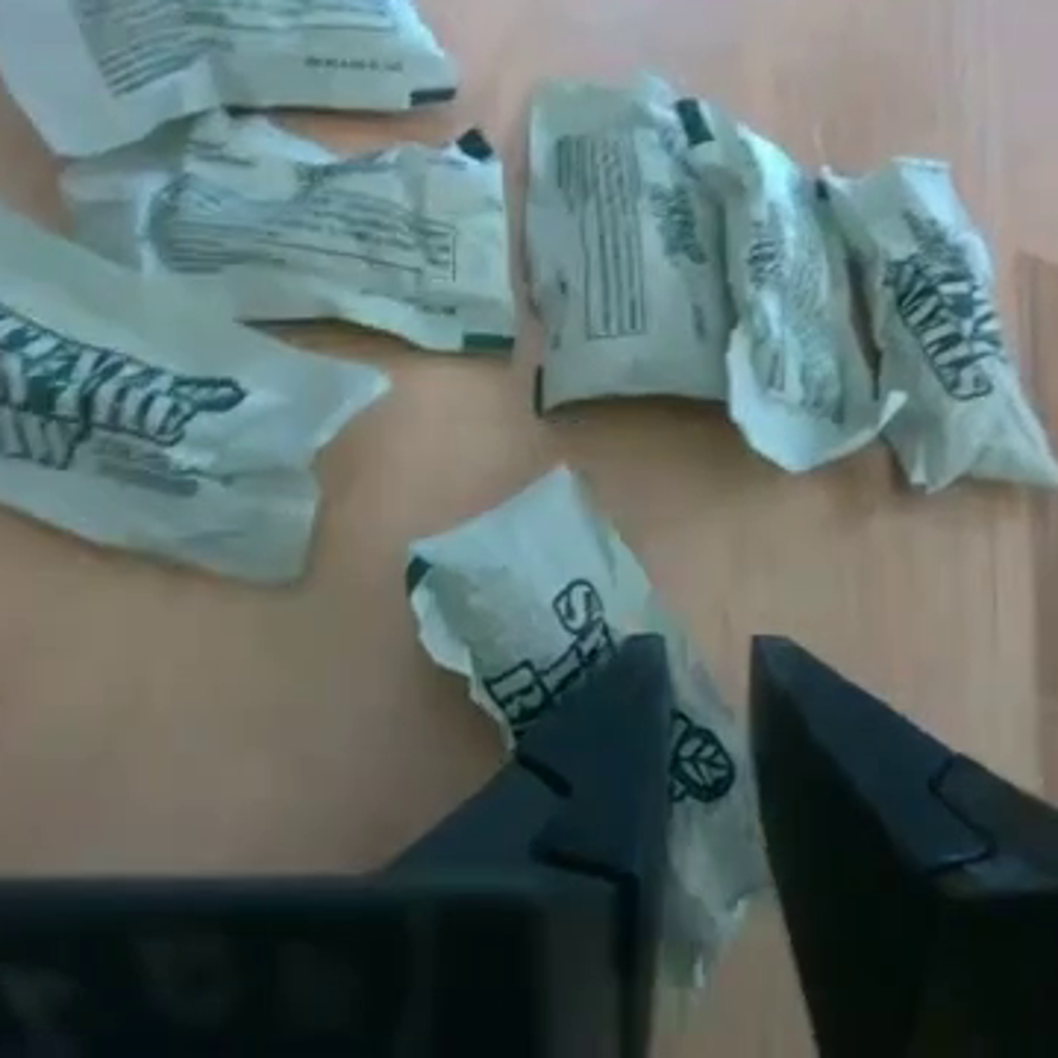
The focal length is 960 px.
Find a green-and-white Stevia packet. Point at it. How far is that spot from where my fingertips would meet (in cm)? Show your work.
Where the fingertips would meet: pixel (732, 691), depth ≈ 10.9 cm
Green-and-white Stevia packet: pixel (119, 69), depth ≈ 11.3 cm
Ahead = object depth - fingertip depth = 11.3 - 10.9 = 0.4 cm
Right of the fingertips ≈ -7.3 cm
Down from the fingertips ≈ -7.3 cm
Straight-line distance = sqrt(ahead^2 + right^2 + down^2) = sqrt(0.4^2 + (-7.3)^2 + (-7.3)^2) = 10.3 cm
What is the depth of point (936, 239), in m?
0.14
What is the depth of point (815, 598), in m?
0.12
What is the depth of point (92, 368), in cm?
10.2
